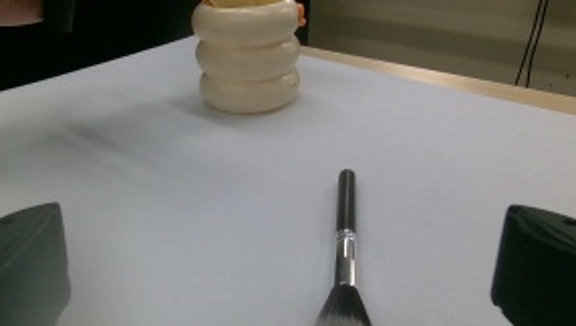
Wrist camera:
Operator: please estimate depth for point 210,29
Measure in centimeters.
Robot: 39.5
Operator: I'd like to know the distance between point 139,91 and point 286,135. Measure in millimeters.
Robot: 212
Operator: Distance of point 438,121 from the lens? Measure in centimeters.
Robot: 40.7
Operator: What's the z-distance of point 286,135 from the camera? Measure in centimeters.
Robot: 38.7
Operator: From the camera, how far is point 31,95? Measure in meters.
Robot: 0.504
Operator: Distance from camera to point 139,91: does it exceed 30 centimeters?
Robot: Yes
